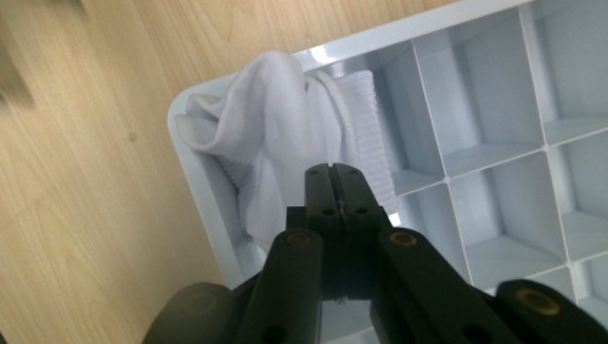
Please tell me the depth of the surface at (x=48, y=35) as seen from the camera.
Around 20.1cm.
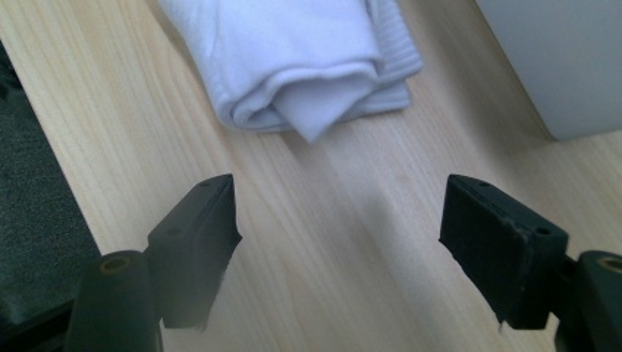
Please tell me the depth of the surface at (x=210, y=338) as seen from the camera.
Around 14.2cm.
